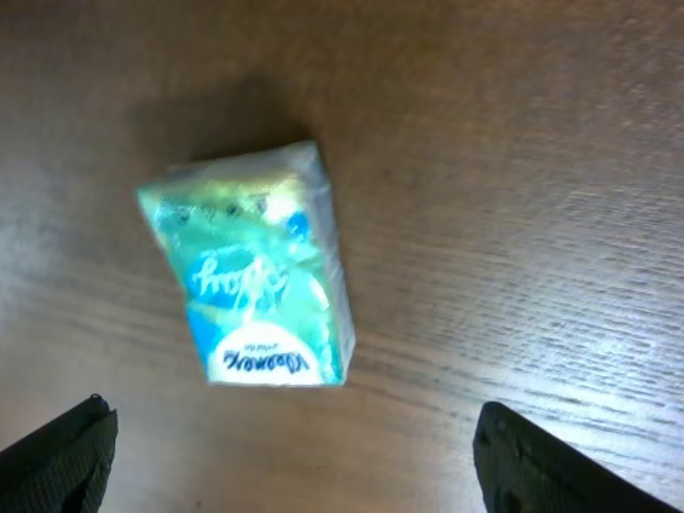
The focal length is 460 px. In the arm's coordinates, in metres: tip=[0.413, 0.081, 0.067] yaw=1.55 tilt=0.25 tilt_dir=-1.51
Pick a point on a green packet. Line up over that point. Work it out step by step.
Green packet: at (237, 208)
Going straight down, the gripper lands at: (332, 307)
Error right in the picture ≈ -0.028 m
Error up in the picture ≈ 0.029 m
Picture right, in the arm's axes = (cos(yaw), sin(yaw)) = (cos(1.55), sin(1.55)) = (0.021, 1.000)
Picture up, in the arm's axes = (-sin(yaw), cos(yaw)) = (-1.000, 0.021)
Move = error right × picture right + error up × picture up = -0.028 × (0.021, 1.000) + 0.029 × (-1.000, 0.021) = (-0.030, -0.027) m
Goal = tip + move = (0.413, 0.081) + (-0.030, -0.027) = (0.383, 0.054) m
Length of the move = √((-0.030)² + (-0.027)²) = 0.040 m
Lined up before moving (within 0.02 m)? 0.040 ≥ 0.02, so no
